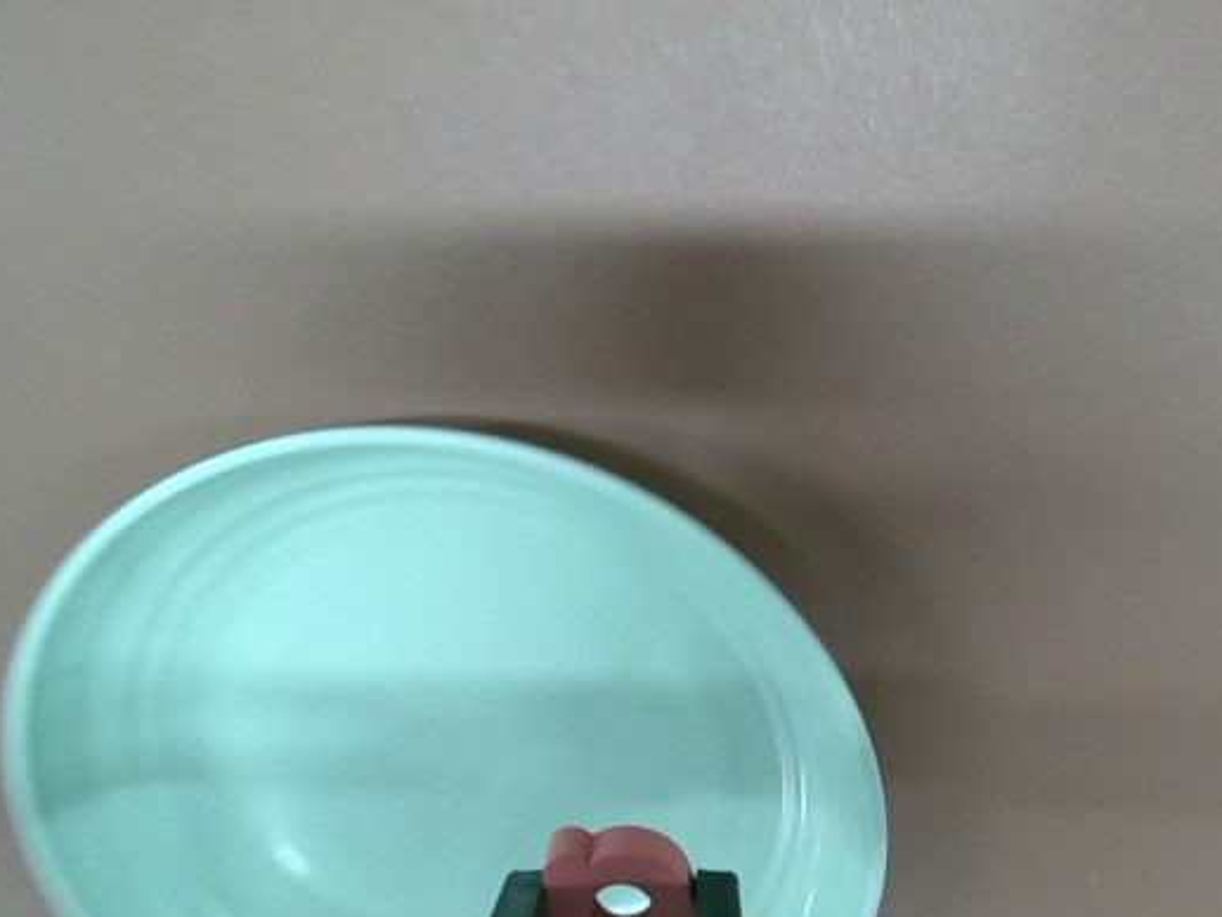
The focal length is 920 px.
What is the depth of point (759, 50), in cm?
16.4
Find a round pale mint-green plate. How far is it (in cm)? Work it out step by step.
Location: (320, 691)
Endpoints: (3, 756), (844, 684)
Size in the image = √((844 − 3)² + (756 − 684)²) = 844 px
Physical size ≈ 18.4 cm
Distance from the camera = focal length × physical size ÷ size in the image = 920 × 18.4 ÷ 844 = 20.1 cm
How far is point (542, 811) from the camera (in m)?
0.23
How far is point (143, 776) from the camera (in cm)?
22.2
